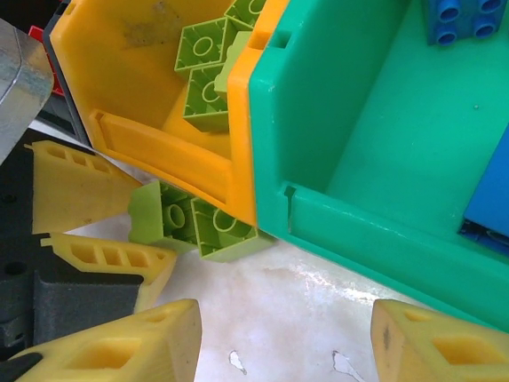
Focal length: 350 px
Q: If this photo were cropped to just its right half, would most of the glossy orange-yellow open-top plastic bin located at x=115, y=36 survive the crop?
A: no
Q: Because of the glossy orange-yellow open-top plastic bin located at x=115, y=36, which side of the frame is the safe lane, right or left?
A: right
